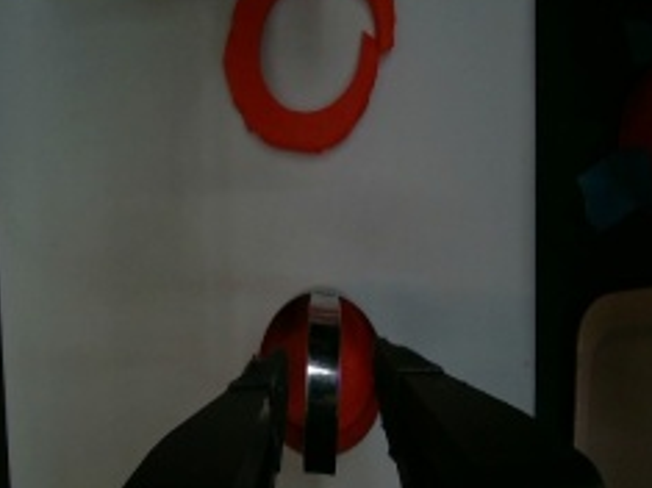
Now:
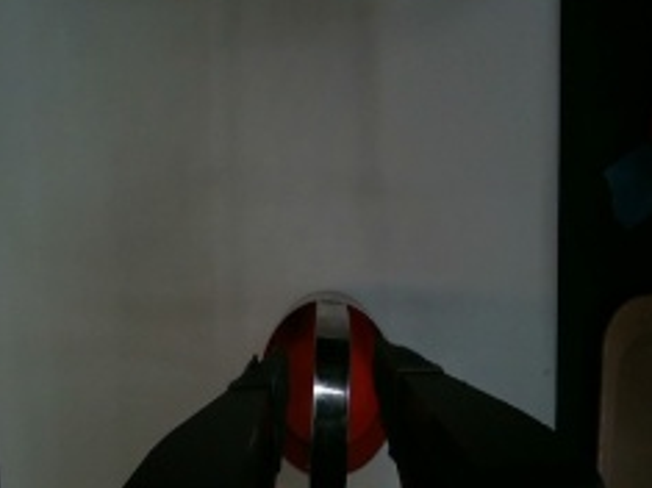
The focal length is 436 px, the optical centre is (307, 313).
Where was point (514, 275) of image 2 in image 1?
[495, 274]
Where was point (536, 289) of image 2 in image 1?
[516, 287]
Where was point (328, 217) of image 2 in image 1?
[323, 218]
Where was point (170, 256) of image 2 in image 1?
[174, 253]
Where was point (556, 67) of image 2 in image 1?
[533, 82]
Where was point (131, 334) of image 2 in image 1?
[137, 326]
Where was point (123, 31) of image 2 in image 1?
[132, 44]
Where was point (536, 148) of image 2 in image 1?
[515, 156]
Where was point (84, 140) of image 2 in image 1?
[94, 144]
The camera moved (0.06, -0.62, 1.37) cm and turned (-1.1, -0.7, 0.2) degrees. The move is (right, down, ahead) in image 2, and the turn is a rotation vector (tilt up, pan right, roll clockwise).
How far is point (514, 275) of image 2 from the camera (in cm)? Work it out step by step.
Same point in image 1: (495, 274)
Lens distortion: small, but non-square pixels can throw off triangulation
Estimated depth ≈ 19.8 cm
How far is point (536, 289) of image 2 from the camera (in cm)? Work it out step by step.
Same point in image 1: (516, 287)
Lens distortion: small
Without the rotation = (516, 287) rotated by (1.1, 0.7, -0.2) degrees = (523, 278)
Shift in x = 523 − 536 = -13 px
Pixels from centre = 523 − 307 = 216 px
Depth = (focal length × move right − pixels from centre × move ahead) ÷ shift = (436 × 0.06 − 216 × 1.37) ÷ (-13) = (26.16 − 295.92) ÷ (-13) = -269.76 ÷ (-13) = 20.8 cm
